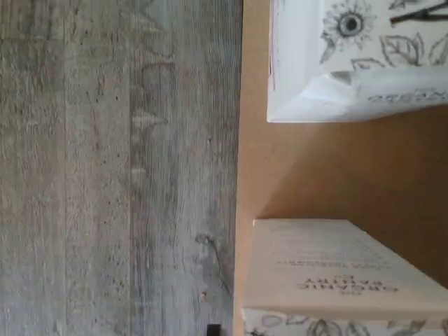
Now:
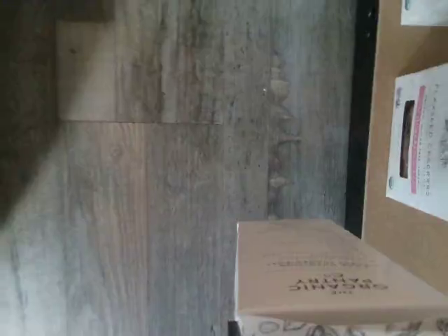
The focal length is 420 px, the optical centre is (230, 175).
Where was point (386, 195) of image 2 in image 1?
[269, 118]
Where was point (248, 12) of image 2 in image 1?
out of view
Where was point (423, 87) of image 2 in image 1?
out of view
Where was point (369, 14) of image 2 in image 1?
out of view
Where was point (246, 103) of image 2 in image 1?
[95, 10]
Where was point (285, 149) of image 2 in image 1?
[154, 75]
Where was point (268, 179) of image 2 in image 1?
[130, 117]
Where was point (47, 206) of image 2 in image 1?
out of view
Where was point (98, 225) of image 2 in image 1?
out of view
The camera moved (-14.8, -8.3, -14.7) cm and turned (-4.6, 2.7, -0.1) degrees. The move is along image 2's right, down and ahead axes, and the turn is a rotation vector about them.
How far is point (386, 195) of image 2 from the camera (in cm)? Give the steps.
Match in image 1: (269, 118)
Lens distortion: small
With the camera's turn undone = (269, 118) rotated by (4.6, -2.7, 0.1) degrees = (250, 83)
Disparity in x = 250 - 386 = -136 px
Pixels from centre = 250 - 230 = 20 px
Depth = (focal length * move right - pixels from centre * move ahead) / disparity = (420 * (-14.8) - 20 * (-14.7)) / (-136) = (-6216 - (-294)) / (-136) = -5922 / (-136) = 43.5 cm
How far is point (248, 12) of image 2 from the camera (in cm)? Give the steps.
Match in image 1: out of view, so can't triangulate
Depth ≈ 47.3 cm
